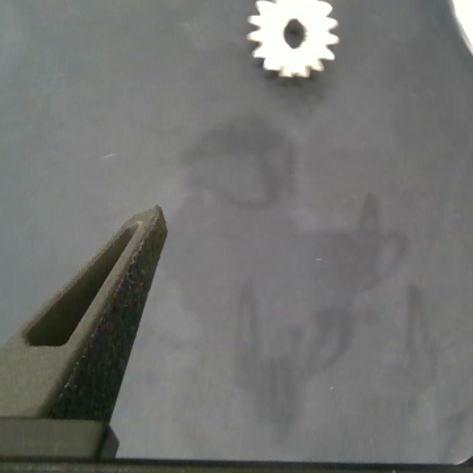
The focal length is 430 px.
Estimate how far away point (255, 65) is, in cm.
23.7
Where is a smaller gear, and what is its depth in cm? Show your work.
Position in the image: (288, 59)
Edges: (248, 38), (338, 38)
Apparent size = 338 − 248 = 90 px
Actual size ≈ 4.5 cm
Distance = focal length × actual size ÷ apparent size = 430 × 4.5 ÷ 90 = 21.5 cm
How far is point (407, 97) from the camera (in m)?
0.253
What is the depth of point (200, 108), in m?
0.238
